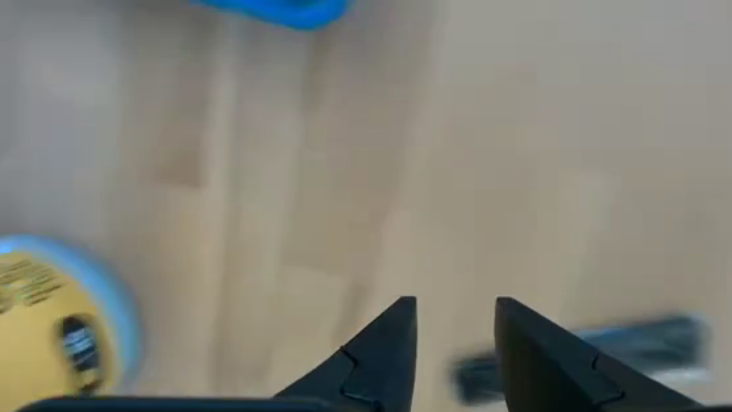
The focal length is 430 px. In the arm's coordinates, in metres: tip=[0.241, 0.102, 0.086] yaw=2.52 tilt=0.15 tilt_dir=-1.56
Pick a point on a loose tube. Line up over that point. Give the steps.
Loose tube: pixel (661, 345)
Going straight down, the gripper lands at: (454, 234)
Error right in the picture ≈ 0.103 m
Error up in the picture ≈ -0.055 m
Picture right, in the arm's axes = (cos(yaw), sin(yaw)) = (cos(2.52), sin(2.52)) = (-0.813, 0.582)
Picture up, in the arm's axes = (-sin(yaw), cos(yaw)) = (-0.582, -0.813)
Move = error right * picture right + error up * picture up = 0.103 * (-0.813, 0.582) + (-0.055) * (-0.582, -0.813) = (-0.052, 0.105) m
Goal = tip + move = (0.241, 0.102) + (-0.052, 0.105) = (0.189, 0.207) m
Length of the move = sqrt((-0.052)^2 + 0.105^2) = 0.117 m
Already lined up (within 0.02 m)? 0.117 >= 0.02, so no
